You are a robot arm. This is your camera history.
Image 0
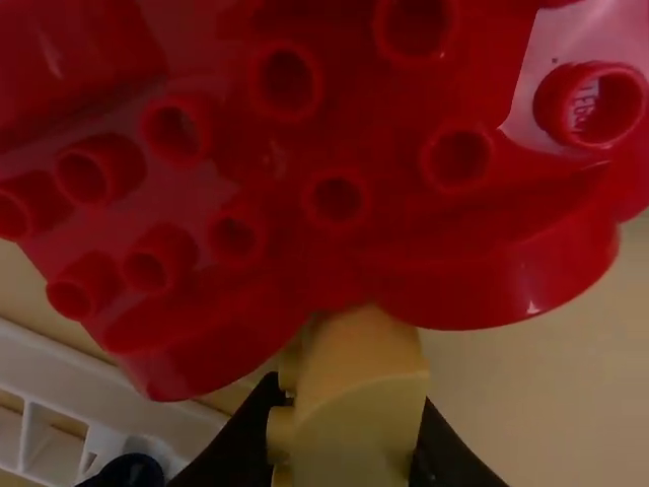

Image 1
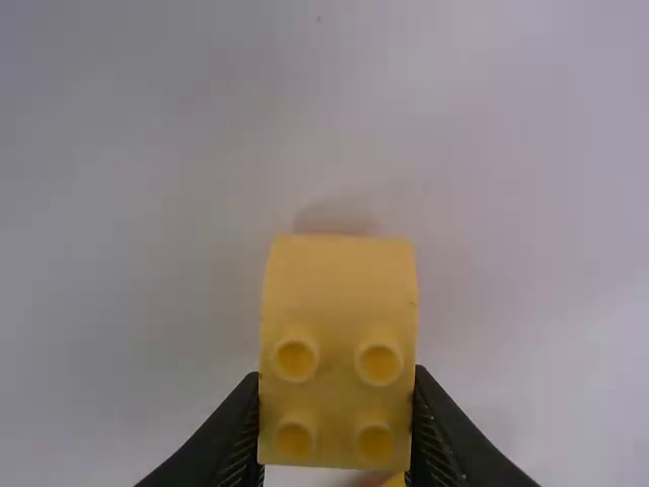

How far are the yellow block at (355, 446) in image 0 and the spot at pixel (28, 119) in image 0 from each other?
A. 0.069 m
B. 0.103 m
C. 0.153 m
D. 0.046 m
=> A
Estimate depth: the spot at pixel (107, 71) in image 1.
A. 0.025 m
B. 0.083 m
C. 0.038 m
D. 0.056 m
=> B
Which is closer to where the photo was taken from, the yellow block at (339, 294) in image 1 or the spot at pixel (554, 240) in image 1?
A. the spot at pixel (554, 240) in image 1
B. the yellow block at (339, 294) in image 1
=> B
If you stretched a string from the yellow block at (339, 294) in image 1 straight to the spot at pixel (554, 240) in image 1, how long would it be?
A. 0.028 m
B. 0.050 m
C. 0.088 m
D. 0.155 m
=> C
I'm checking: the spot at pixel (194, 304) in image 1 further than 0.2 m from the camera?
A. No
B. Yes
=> A
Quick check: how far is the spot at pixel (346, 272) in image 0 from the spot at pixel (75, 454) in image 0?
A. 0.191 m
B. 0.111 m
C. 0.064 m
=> B
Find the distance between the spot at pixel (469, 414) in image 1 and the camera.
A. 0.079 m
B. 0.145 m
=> B
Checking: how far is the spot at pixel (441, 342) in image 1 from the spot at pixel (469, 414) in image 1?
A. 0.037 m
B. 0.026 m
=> A
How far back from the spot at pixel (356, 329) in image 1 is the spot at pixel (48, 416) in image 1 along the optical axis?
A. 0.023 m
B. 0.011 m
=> A
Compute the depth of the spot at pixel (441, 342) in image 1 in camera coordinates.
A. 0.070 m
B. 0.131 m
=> B
